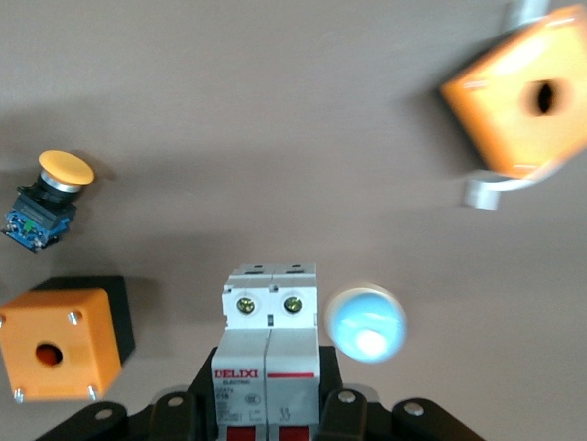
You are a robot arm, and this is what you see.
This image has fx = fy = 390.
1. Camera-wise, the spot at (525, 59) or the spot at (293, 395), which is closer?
The spot at (293, 395)
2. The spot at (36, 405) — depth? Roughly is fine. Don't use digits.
Thirty-eight centimetres
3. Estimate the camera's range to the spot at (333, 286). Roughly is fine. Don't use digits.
Thirty-three centimetres
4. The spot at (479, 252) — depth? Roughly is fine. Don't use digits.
Thirty-two centimetres
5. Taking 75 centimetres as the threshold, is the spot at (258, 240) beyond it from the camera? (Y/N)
N
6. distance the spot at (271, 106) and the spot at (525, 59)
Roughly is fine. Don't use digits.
Seventeen centimetres
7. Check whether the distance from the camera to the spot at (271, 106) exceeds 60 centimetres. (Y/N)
N
